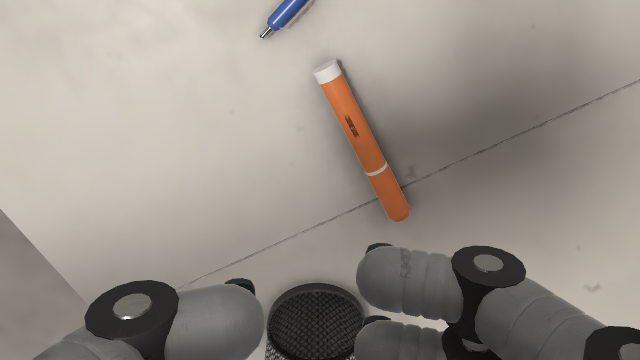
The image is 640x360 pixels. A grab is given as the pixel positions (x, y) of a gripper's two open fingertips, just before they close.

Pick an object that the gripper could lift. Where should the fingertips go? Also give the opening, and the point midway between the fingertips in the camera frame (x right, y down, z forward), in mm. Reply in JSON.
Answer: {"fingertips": [[339, 155], [390, 131]], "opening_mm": 39, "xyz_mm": [31, -25, 342]}

